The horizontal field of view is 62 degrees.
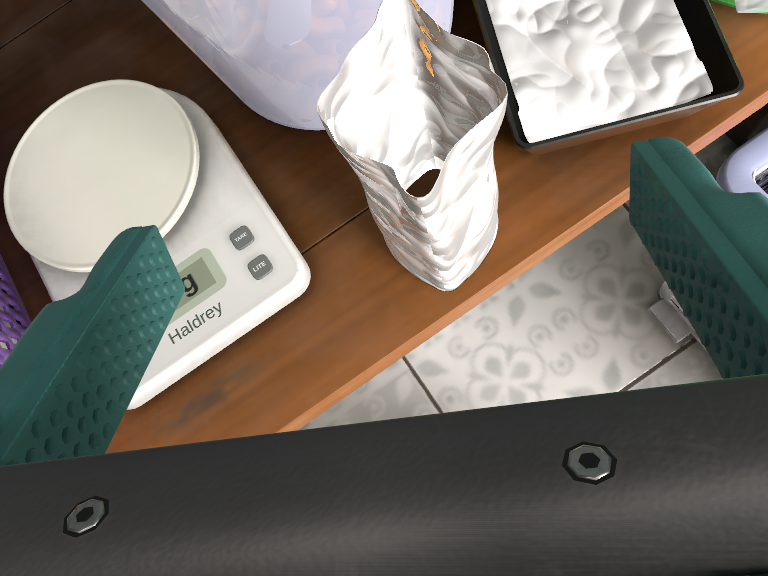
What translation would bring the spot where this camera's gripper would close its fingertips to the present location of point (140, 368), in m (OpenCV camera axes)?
(-0.053, 0.033, -0.016)

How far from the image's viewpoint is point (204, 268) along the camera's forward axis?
36.3 cm

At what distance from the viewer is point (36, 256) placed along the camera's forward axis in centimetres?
36.8

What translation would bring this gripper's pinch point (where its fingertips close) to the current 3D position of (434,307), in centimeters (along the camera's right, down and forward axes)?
(2.7, 2.7, 20.4)

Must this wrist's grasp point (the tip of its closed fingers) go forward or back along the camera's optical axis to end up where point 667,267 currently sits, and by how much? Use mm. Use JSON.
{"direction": "back", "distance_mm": 27}

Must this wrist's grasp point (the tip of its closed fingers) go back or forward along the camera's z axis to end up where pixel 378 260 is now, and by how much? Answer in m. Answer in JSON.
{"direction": "forward", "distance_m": 0.218}

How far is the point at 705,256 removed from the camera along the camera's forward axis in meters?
0.104

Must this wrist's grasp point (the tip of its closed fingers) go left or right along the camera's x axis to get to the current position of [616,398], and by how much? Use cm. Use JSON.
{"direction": "right", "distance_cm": 2.2}

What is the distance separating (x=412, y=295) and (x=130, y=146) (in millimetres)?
191

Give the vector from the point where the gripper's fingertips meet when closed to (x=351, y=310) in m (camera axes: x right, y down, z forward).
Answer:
(-0.020, 0.029, 0.212)

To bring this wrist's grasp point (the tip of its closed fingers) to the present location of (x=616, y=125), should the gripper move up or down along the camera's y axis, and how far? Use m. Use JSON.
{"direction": "up", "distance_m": 0.068}

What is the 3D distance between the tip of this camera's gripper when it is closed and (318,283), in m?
0.224

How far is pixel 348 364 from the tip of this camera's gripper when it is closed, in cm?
21.3

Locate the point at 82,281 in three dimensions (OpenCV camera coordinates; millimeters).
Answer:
(-178, -4, 374)

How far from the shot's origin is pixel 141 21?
1.482 feet

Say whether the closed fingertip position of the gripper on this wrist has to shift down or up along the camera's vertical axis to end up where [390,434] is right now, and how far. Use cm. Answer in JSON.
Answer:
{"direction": "down", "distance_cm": 3.1}

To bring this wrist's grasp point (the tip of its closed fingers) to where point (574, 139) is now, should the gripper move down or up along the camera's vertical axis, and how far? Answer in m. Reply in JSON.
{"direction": "up", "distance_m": 0.064}

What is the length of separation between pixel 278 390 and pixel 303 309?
48mm

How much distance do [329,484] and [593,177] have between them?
13.18 inches

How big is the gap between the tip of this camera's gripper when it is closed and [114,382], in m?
0.070
